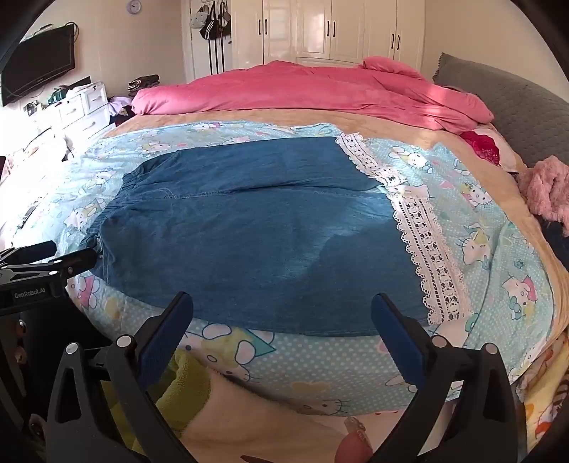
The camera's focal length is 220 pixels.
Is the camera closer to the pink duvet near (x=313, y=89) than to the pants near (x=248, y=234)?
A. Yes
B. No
B
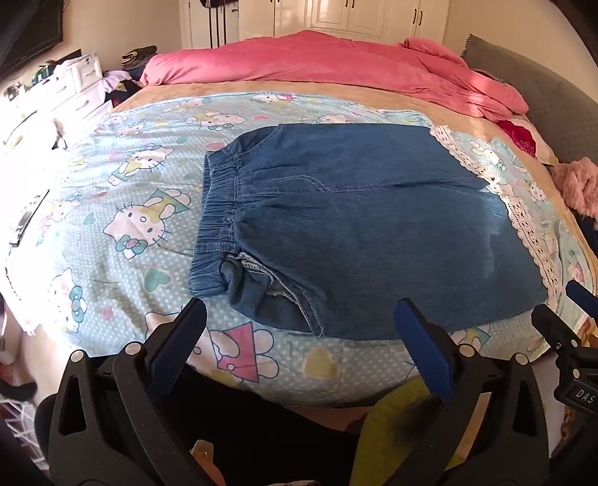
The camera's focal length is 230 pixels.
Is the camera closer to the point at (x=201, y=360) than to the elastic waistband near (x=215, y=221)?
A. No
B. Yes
B
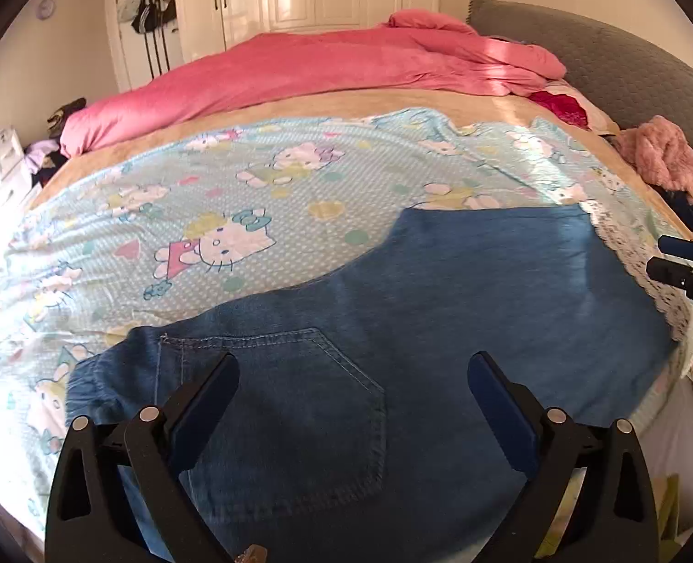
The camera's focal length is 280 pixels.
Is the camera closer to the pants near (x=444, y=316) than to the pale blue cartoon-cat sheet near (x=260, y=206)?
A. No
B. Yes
B
